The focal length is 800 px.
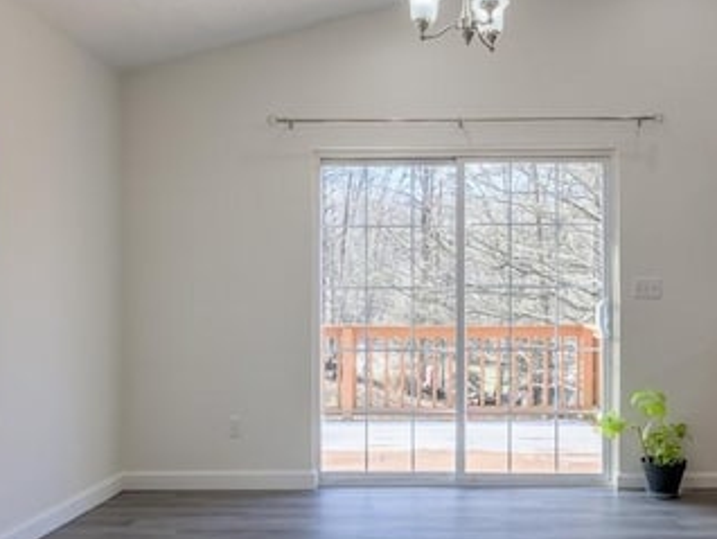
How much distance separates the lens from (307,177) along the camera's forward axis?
197 inches

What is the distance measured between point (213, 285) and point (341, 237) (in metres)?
0.82

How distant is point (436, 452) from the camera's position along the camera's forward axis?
4946 mm

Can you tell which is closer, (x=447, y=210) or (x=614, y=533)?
(x=614, y=533)

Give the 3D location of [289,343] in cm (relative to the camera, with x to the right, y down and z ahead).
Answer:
(-40, 46, 496)

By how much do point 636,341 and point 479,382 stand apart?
1001 millimetres

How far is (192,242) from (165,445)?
1.25 metres

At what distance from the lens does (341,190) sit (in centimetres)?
505

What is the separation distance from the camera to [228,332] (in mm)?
5025

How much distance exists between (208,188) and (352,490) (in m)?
2.03

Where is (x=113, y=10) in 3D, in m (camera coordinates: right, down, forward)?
(-1.18, -1.28, 4.31)

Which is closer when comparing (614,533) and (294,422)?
(614,533)

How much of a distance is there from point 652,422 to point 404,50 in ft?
8.86

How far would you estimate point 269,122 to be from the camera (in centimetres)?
505

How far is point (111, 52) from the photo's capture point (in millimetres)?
4878

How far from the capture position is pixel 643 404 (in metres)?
4.42

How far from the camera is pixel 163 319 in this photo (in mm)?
5092

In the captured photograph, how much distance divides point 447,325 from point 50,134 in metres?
2.38

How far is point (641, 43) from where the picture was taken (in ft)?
15.5

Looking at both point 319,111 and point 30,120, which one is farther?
point 319,111

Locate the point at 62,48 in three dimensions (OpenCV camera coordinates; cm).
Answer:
(-149, -113, 450)
